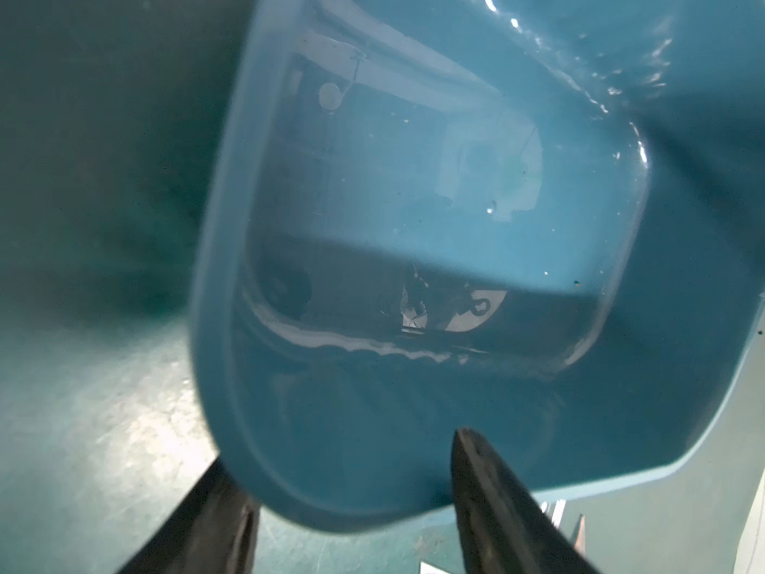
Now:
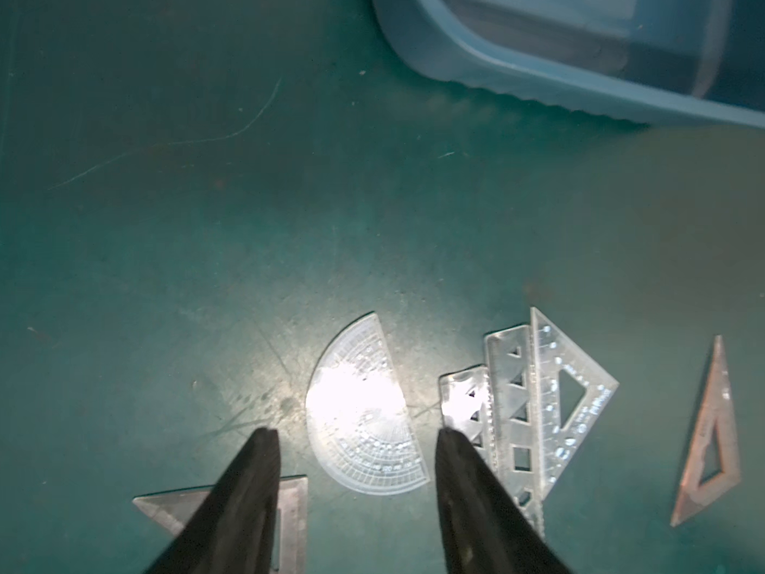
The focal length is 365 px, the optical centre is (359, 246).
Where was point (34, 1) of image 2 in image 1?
out of view
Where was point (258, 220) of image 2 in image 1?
out of view
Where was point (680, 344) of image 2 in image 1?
hidden
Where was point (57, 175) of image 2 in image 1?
out of view
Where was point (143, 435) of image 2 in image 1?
out of view
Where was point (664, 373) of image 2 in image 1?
hidden
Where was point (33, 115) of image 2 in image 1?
out of view
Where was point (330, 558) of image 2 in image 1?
out of view
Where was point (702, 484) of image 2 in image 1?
out of view
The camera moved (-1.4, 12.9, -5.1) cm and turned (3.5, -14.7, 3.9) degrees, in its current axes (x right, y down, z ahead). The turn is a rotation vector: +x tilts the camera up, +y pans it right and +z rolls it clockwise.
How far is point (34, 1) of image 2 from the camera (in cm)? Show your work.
Same point in image 1: out of view, so can't triangulate
Estimated depth: about 14.9 cm
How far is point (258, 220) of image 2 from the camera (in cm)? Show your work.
Same point in image 1: out of view, so can't triangulate
Estimated depth: about 18.0 cm
